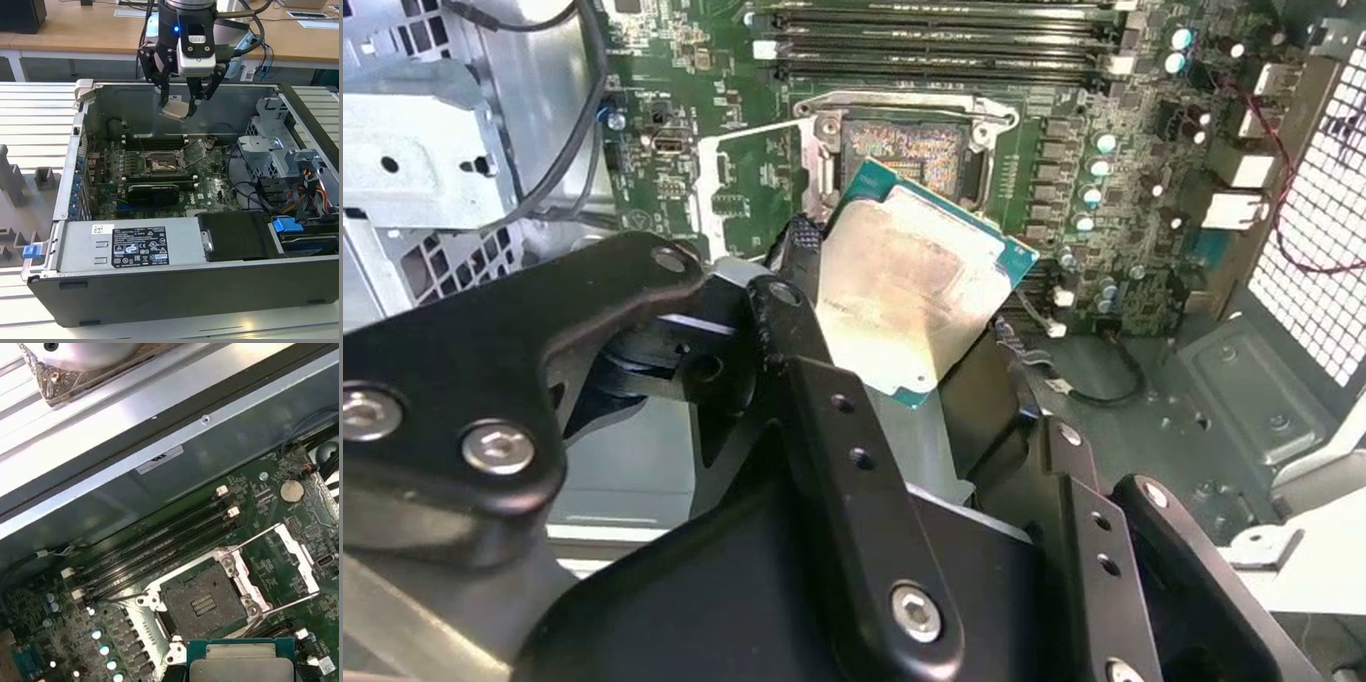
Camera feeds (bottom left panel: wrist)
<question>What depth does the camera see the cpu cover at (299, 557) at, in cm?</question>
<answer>26.7 cm.</answer>
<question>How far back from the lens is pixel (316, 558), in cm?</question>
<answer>31.0 cm.</answer>
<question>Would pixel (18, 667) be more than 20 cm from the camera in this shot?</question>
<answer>Yes.</answer>
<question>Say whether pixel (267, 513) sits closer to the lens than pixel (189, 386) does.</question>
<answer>Yes.</answer>
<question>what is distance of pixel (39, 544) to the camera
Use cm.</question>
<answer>28.4 cm.</answer>
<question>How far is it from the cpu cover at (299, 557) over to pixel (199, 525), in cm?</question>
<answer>9.5 cm.</answer>
